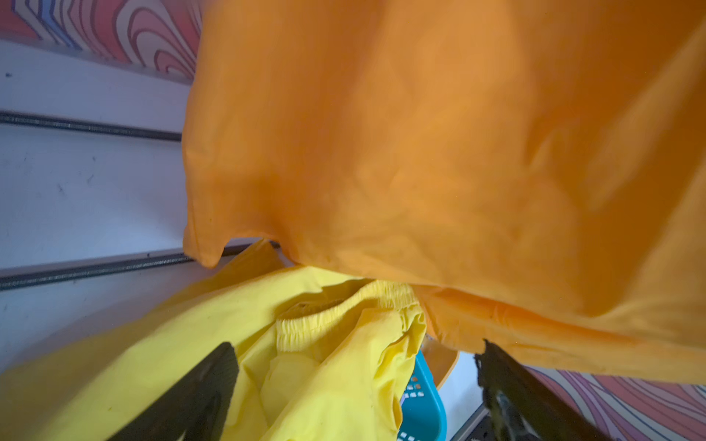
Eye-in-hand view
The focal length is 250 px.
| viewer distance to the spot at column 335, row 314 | 0.27 m |
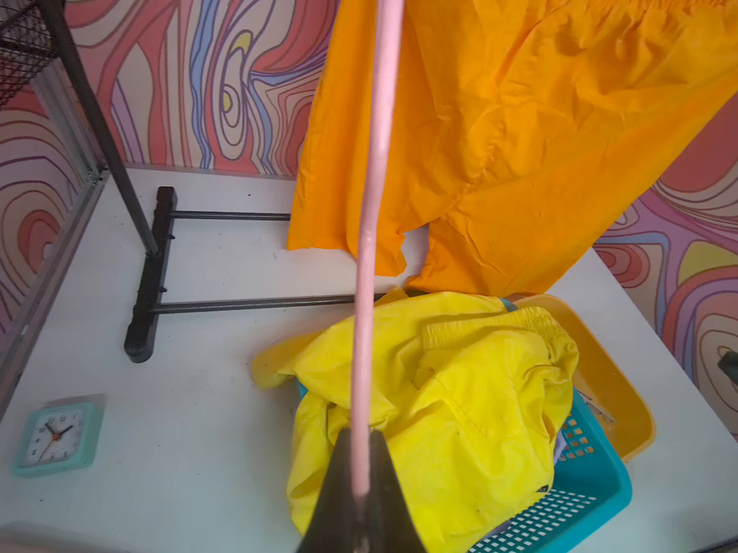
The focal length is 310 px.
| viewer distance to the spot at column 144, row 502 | 0.33 m |
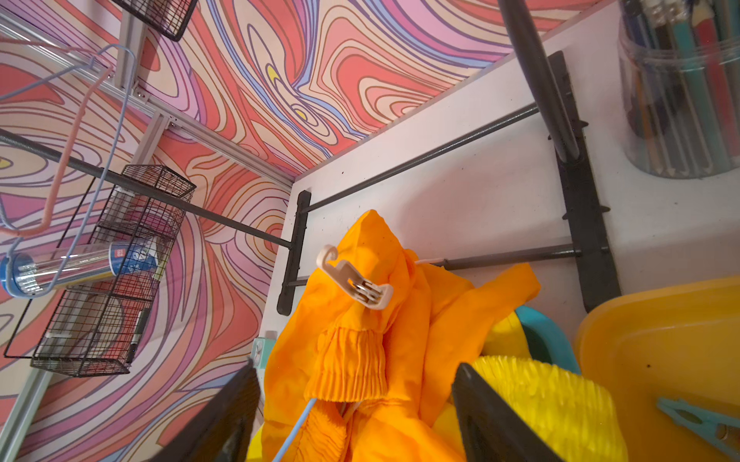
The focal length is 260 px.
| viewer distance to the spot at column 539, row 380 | 0.15 m |
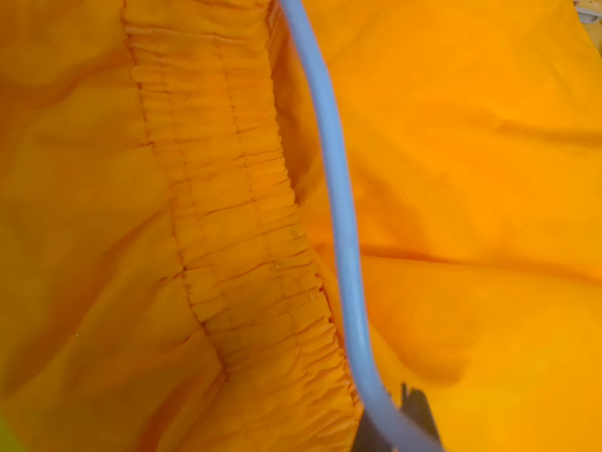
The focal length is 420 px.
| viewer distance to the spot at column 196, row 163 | 0.13 m |
